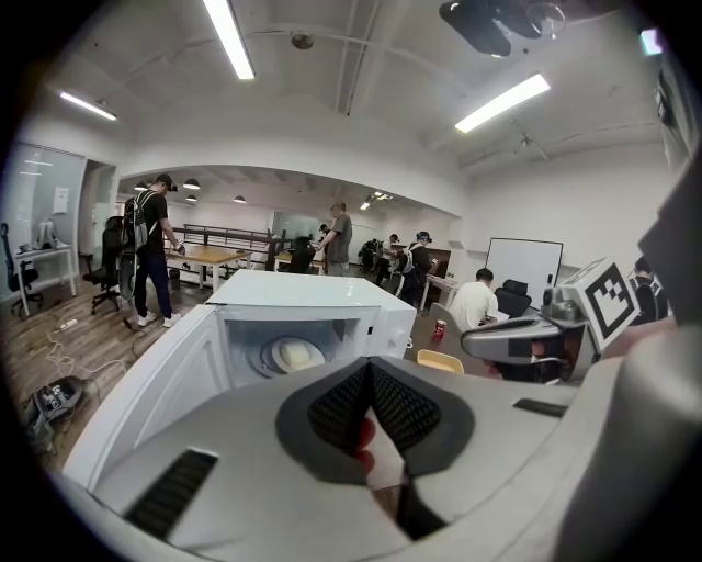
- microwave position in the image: [318, 292]
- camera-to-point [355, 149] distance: 2.13 metres
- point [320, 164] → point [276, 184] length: 2.81 metres
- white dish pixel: [292, 356]
